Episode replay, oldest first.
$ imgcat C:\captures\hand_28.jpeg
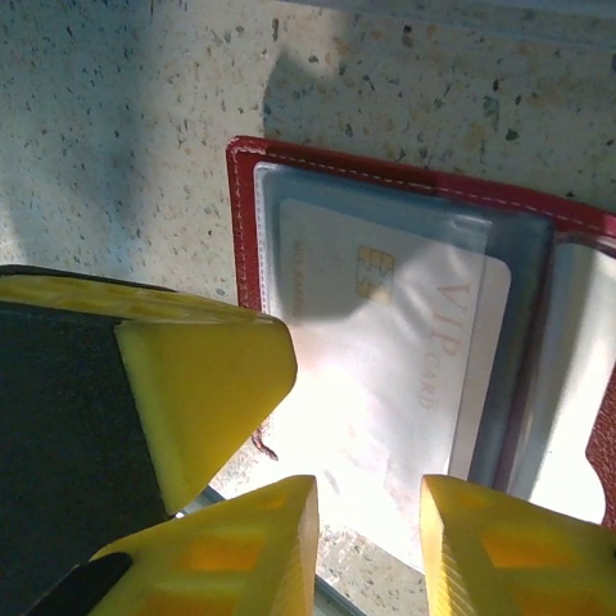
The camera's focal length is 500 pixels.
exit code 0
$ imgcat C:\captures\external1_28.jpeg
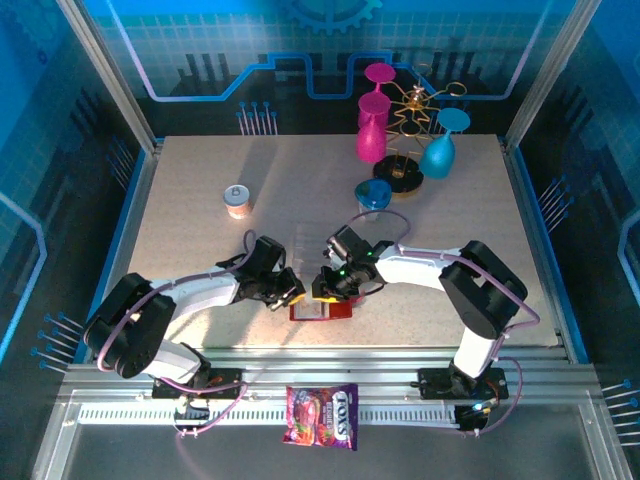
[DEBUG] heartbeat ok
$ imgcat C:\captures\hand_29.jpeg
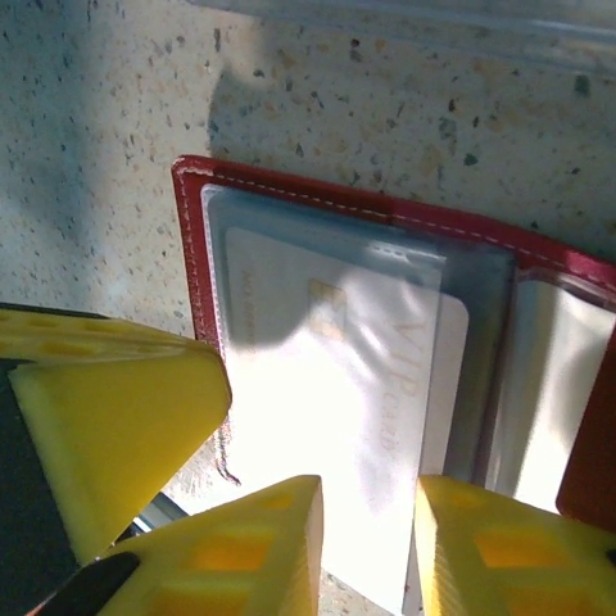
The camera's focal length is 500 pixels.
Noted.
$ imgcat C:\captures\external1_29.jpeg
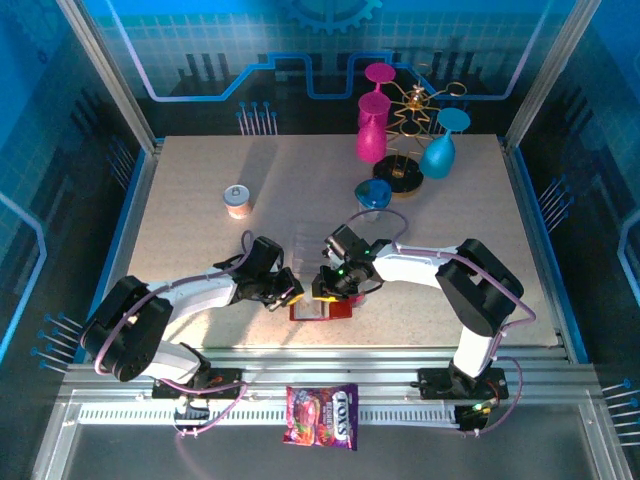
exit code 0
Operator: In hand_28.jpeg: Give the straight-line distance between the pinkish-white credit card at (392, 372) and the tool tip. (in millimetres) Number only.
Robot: 28
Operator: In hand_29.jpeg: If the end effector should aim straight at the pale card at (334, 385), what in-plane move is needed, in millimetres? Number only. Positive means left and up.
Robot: +7, +14
